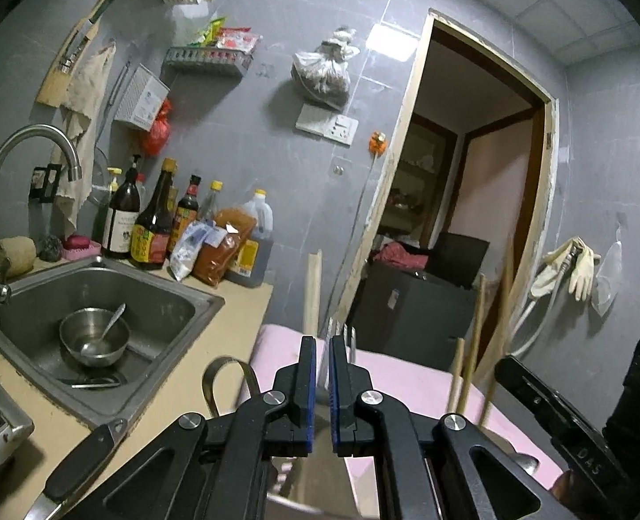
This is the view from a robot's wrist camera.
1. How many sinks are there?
Just one.
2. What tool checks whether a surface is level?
A spirit level.
3. distance from the bowl at (92, 334) to the table at (177, 378)? [mm]
Around 348 millimetres.
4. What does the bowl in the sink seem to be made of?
It seems to be made of metal.
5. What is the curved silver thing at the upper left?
It is a faucet.
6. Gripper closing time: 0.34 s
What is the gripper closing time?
0.34 s
